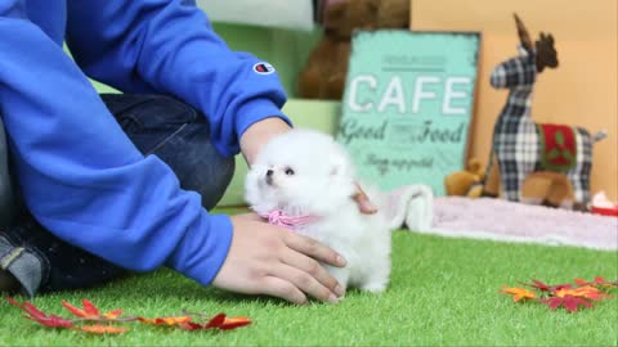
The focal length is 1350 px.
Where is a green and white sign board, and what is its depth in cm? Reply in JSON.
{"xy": [408, 106], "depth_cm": 319.8}
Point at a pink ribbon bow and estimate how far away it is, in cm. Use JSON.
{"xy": [287, 219], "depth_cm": 175.7}
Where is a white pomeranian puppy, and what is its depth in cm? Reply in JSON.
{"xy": [321, 203], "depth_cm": 174.3}
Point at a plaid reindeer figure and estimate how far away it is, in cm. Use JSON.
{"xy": [529, 134], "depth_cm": 292.3}
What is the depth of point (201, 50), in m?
1.980
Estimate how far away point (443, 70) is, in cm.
319.7
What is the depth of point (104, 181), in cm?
166.2
